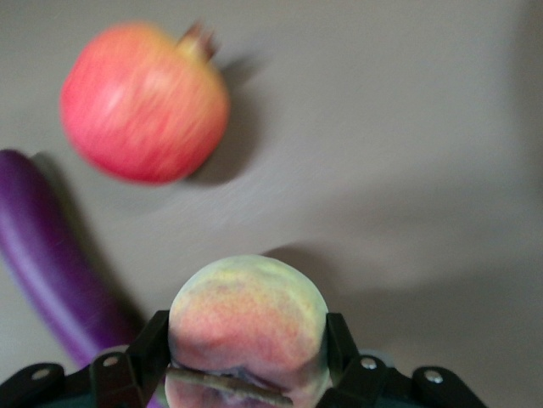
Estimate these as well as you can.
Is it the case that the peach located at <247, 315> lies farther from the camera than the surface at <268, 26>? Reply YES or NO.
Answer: NO
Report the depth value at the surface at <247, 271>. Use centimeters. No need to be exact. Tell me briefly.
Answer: From the lens, the surface at <247, 271> is about 14 centimeters away.
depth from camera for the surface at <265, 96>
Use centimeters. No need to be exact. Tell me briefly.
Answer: From where the picture was taken, the surface at <265, 96> is about 21 centimeters away.
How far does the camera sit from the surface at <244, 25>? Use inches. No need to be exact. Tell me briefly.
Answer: The depth of the surface at <244, 25> is 8 inches.
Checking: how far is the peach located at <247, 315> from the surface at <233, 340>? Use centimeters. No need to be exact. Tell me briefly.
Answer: The peach located at <247, 315> and the surface at <233, 340> are 1 centimeter apart.
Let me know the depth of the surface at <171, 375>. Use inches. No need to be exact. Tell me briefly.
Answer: The surface at <171, 375> sits 5 inches from the camera.
